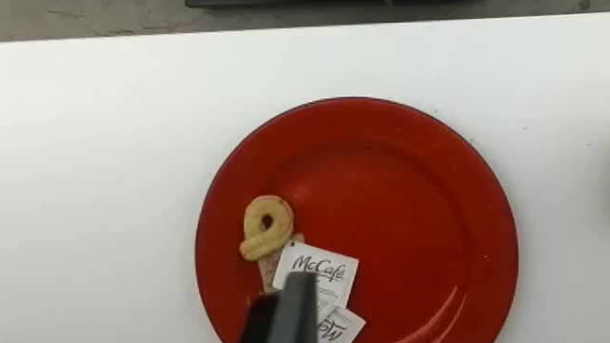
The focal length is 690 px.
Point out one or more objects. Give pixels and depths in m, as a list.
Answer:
- plate (410, 234): 0.560 m

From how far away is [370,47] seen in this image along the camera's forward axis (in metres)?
0.561

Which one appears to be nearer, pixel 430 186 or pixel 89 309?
pixel 430 186

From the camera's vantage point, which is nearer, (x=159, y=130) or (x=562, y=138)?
(x=562, y=138)

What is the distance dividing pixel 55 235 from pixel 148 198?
0.092 m

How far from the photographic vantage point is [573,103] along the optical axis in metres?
0.534

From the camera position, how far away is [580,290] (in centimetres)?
53.9

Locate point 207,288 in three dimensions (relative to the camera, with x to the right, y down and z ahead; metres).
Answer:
(-0.080, 0.098, 0.578)

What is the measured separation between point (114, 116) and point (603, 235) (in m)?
0.416

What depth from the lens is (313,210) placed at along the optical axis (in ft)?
1.882

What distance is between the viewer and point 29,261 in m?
0.629

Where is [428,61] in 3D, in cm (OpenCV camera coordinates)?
(9.9, -8.7, 55.3)

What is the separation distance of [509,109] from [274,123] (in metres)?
0.187

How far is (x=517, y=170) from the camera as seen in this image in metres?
0.544

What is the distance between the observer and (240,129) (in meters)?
0.586

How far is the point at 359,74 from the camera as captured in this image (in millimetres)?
564

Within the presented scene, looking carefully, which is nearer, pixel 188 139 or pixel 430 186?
pixel 430 186

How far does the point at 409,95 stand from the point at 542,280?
0.609ft
